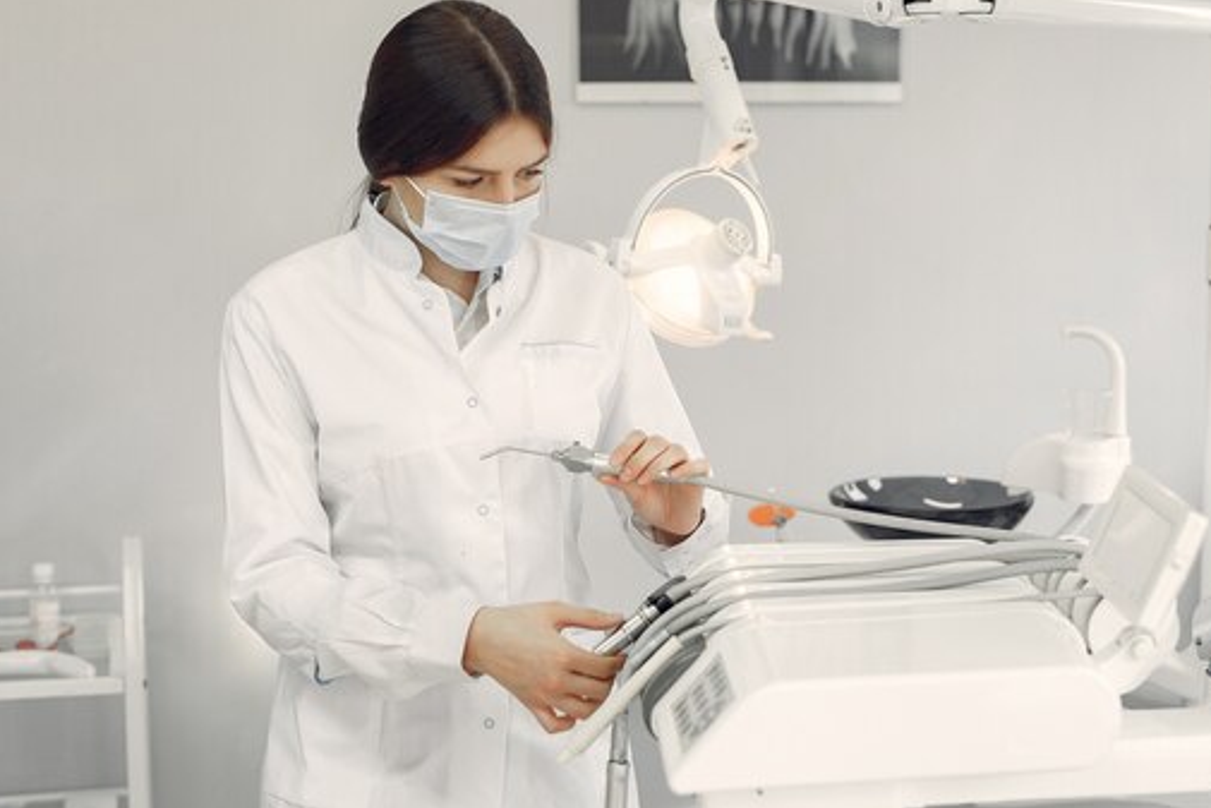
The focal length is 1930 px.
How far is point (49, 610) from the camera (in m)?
2.347
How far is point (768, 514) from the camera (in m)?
2.207
